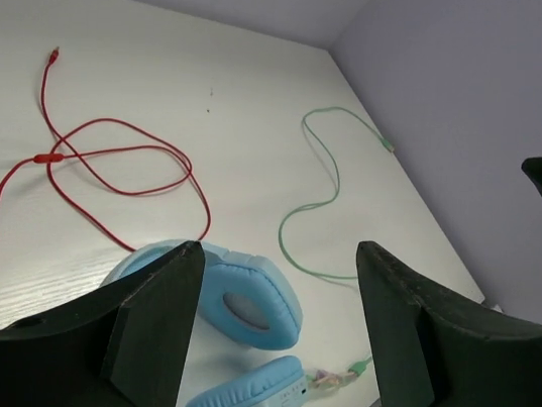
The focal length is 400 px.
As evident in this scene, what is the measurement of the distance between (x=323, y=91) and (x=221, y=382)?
66.0cm

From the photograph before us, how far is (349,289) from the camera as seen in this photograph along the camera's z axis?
577 millimetres

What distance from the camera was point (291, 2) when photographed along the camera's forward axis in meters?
0.815

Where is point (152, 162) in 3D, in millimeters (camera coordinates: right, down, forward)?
(-145, -51, 496)

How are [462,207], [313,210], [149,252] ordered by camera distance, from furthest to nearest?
[462,207] > [313,210] > [149,252]

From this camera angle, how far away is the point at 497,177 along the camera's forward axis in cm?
77.1

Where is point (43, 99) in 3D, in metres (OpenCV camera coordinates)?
(-0.255, -0.117, 0.456)

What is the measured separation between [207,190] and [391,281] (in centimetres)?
44.0

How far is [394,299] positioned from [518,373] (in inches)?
1.95

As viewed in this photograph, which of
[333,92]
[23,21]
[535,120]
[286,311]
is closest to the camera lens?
[286,311]

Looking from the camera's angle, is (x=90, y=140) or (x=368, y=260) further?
(x=90, y=140)

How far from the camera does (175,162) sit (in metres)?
0.518

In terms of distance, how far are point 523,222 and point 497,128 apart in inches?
7.62

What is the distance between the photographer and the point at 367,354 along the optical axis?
52.8 cm

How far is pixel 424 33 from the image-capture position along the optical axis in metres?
0.840

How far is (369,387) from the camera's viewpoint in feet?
1.643

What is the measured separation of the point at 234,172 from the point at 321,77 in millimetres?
446

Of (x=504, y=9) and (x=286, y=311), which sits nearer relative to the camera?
(x=286, y=311)

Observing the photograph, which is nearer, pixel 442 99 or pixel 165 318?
pixel 165 318

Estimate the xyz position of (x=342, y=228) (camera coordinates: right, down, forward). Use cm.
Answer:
(11.8, 4.1, 64.4)

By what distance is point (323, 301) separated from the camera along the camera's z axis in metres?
0.534

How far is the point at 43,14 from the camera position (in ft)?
1.718

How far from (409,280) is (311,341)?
418 millimetres
